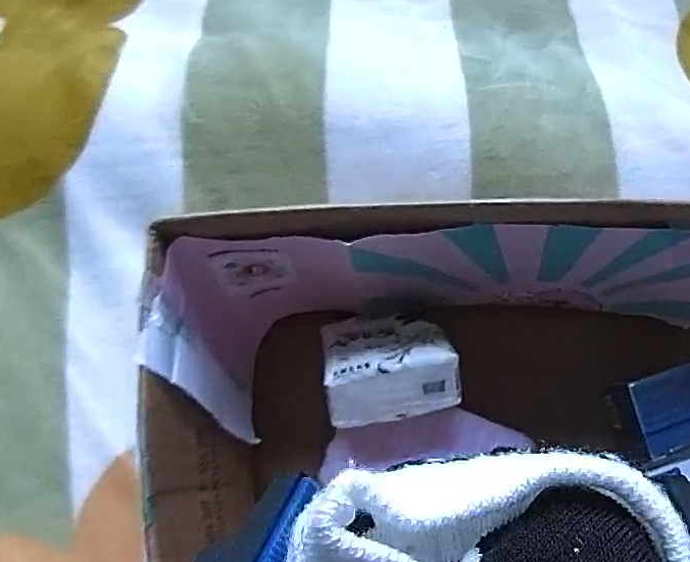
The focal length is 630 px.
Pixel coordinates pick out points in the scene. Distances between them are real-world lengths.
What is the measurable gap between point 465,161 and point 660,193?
97 millimetres

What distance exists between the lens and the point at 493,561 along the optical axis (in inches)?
3.21

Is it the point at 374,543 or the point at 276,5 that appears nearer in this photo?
the point at 374,543

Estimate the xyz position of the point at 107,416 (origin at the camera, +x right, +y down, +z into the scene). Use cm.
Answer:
(-11.3, 6.0, 27.5)

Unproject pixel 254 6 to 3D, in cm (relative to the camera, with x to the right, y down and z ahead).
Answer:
(-5.8, -15.7, 33.9)

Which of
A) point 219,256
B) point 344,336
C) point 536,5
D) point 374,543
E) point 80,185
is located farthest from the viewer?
point 536,5

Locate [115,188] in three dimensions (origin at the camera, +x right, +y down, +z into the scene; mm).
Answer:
(-115, -46, 297)

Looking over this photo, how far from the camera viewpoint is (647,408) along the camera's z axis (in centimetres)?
23.1

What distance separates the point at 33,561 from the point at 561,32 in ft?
1.291

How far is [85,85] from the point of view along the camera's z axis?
30.9 centimetres

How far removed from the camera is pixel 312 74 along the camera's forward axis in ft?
0.982

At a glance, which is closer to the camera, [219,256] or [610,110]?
[219,256]

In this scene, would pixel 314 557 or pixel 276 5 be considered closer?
pixel 314 557

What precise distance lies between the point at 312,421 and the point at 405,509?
18.2 cm

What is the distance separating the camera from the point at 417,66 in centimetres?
30.5

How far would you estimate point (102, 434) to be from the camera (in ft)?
0.896

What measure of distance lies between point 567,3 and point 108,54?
0.267 m

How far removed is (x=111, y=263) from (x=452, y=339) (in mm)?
167

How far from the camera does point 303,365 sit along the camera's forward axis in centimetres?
27.1

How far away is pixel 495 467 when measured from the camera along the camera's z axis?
87 mm

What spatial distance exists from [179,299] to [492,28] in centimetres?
23.9

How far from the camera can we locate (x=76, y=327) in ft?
0.935

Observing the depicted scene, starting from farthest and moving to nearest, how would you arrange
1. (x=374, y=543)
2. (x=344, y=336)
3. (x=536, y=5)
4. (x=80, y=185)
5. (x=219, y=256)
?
(x=536, y=5) > (x=80, y=185) > (x=344, y=336) > (x=219, y=256) > (x=374, y=543)
